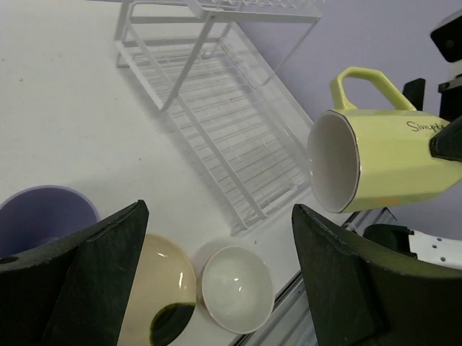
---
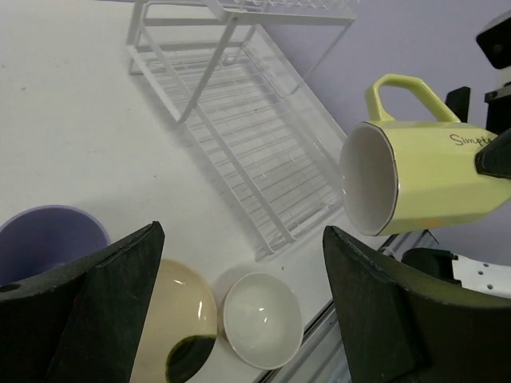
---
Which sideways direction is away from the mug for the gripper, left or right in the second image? Left.
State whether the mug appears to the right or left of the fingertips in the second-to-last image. Right.
